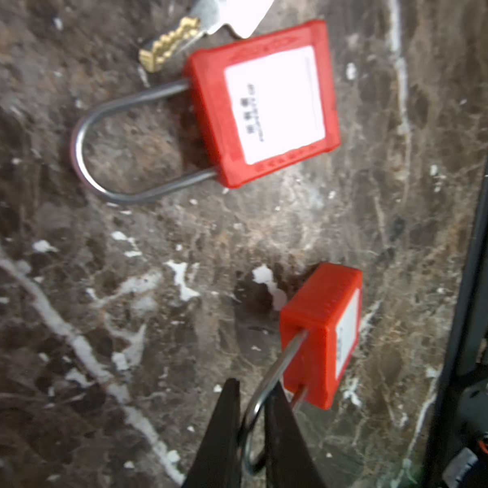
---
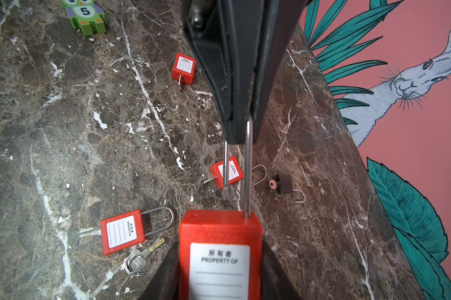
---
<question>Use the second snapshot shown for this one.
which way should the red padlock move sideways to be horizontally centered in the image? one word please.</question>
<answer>right</answer>
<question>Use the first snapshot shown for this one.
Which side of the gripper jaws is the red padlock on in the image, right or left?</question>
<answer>right</answer>
